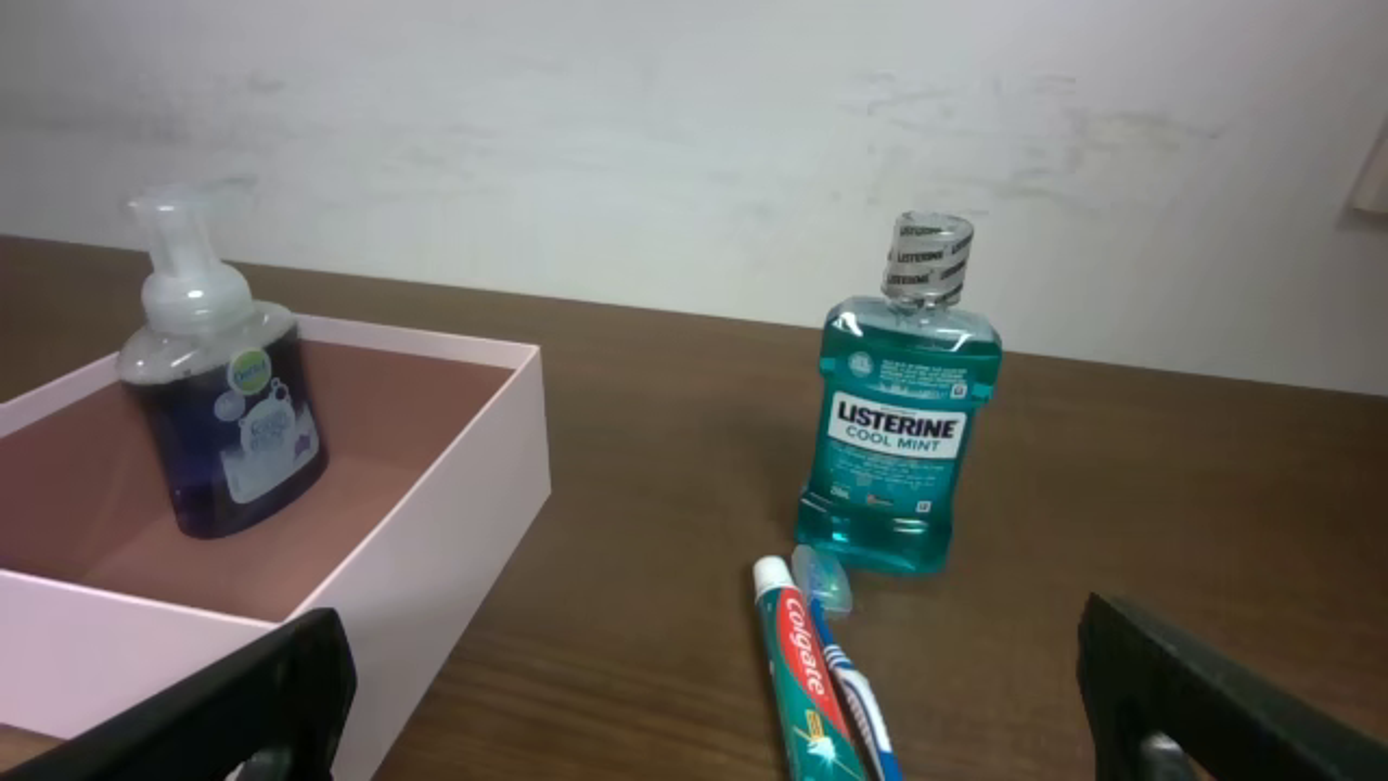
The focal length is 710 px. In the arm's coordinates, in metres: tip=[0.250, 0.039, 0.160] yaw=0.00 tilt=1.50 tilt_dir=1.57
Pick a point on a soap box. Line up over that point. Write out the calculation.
Soap box: pixel (133, 599)
Where the gripper would land: below the picture
Gap right in the picture ~ -0.159 m
Gap up in the picture ~ 0.081 m
Picture right, in the arm's axes = (cos(yaw), sin(yaw)) = (cos(0.00), sin(0.00)) = (1.000, 0.000)
Picture up, in the arm's axes = (-sin(yaw), cos(yaw)) = (0.000, 1.000)
Move = gap right * picture right + gap up * picture up = -0.159 * (1.000, 0.000) + 0.081 * (0.000, 1.000) = (-0.159, 0.081) m
Goal = tip + move = (0.250, 0.039) + (-0.159, 0.081) = (0.091, 0.120) m
Length of the move = sqrt((-0.159)**2 + 0.081**2) = 0.178 m
Lined up before moving (within 0.02 m)? 0.178 >= 0.02, so no
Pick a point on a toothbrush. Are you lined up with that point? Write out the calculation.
Toothbrush: pixel (851, 680)
Where the gripper would land: below the picture
Gap right in the picture ~ 0.071 m
Gap up in the picture ~ 0.125 m
Picture right, in the arm's axes = (cos(yaw), sin(yaw)) = (cos(0.00), sin(0.00)) = (1.000, 0.000)
Picture up, in the arm's axes = (-sin(yaw), cos(yaw)) = (0.000, 1.000)
Move = gap right * picture right + gap up * picture up = 0.071 * (1.000, 0.000) + 0.125 * (0.000, 1.000) = (0.071, 0.125) m
Goal = tip + move = (0.250, 0.039) + (0.071, 0.125) = (0.321, 0.164) m
Length of the move = sqrt(0.071**2 + 0.125**2) = 0.144 m
Lined up (within 0.02 m)? 0.144 >= 0.02, so no
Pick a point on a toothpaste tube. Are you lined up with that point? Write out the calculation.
Toothpaste tube: pixel (803, 719)
Where the gripper would land: below the picture
Gap right in the picture ~ 0.049 m
Gap up in the picture ~ 0.106 m
Picture right, in the arm's axes = (cos(yaw), sin(yaw)) = (cos(0.00), sin(0.00)) = (1.000, 0.000)
Picture up, in the arm's axes = (-sin(yaw), cos(yaw)) = (0.000, 1.000)
Move = gap right * picture right + gap up * picture up = 0.049 * (1.000, 0.000) + 0.106 * (0.000, 1.000) = (0.049, 0.106) m
Goal = tip + move = (0.250, 0.039) + (0.049, 0.106) = (0.299, 0.145) m
Length of the move = sqrt(0.049**2 + 0.106**2) = 0.117 m
Lined up (within 0.02 m)? 0.117 >= 0.02, so no
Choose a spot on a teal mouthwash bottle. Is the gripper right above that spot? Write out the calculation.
Teal mouthwash bottle: pixel (914, 350)
Where the gripper would land: below the picture
Gap right in the picture ~ 0.096 m
Gap up in the picture ~ 0.204 m
Picture right, in the arm's axes = (cos(yaw), sin(yaw)) = (cos(0.00), sin(0.00)) = (1.000, 0.000)
Picture up, in the arm's axes = (-sin(yaw), cos(yaw)) = (0.000, 1.000)
Move = gap right * picture right + gap up * picture up = 0.096 * (1.000, 0.000) + 0.204 * (0.000, 1.000) = (0.096, 0.204) m
Goal = tip + move = (0.250, 0.039) + (0.096, 0.204) = (0.346, 0.243) m
Length of the move = sqrt(0.096**2 + 0.204**2) = 0.225 m
Lined up (within 0.02 m)? 0.225 >= 0.02, so no
